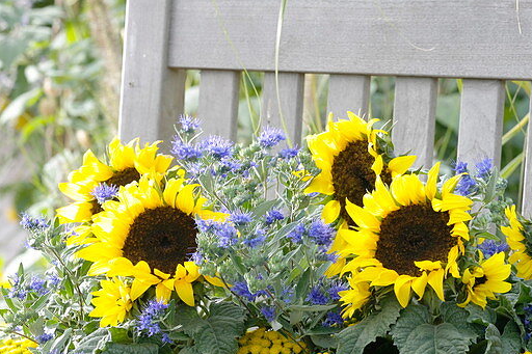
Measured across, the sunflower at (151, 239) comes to 0.11m.
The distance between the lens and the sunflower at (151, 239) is 1.73m.
